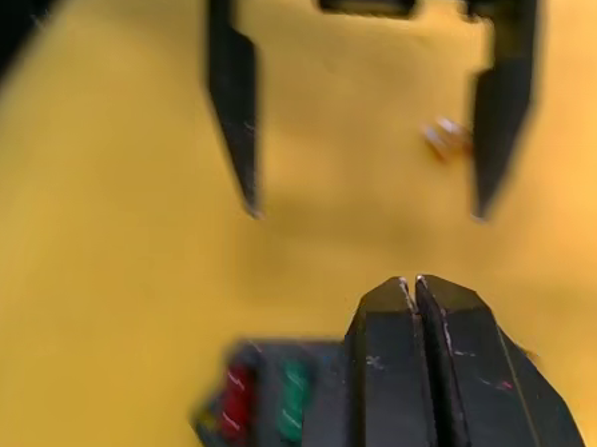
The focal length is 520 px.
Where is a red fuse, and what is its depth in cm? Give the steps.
Location: (237, 406)
Edge pixels: (234, 441), (240, 364)
Size in pixels = √((240 - 234)² + (441 - 364)²) = 77 px
Physical size ≈ 2.0 cm
Depth = focal length × physical size / size in pixels = 520 × 2.0 / 77 = 13.5 cm
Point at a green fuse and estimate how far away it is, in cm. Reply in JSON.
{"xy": [295, 375], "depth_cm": 14.3}
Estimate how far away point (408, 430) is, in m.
0.059
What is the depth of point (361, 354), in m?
0.070
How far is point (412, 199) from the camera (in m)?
0.197
